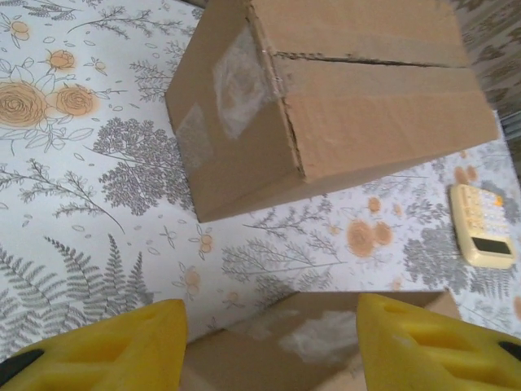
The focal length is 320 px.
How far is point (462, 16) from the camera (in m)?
0.43
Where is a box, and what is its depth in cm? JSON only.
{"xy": [299, 98], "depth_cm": 17.0}
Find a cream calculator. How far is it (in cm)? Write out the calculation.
Pixel: (478, 212)
Opposite edges: (472, 186), (491, 267)
Size in pixels = √((491 - 472)² + (267 - 186)²) = 83 px
Actual size ≈ 12.9 cm
Depth = focal length × actual size / size in pixels = 320 × 12.9 / 83 = 49.7 cm
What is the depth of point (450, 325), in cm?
7.0
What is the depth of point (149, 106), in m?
0.30
